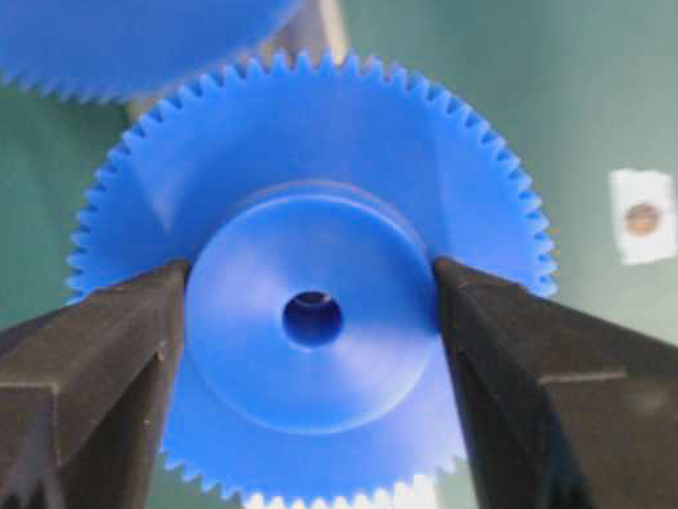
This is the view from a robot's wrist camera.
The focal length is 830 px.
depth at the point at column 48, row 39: 205 millimeters
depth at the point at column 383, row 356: 156 millimeters
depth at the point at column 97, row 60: 207 millimeters
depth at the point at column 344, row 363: 157 millimeters
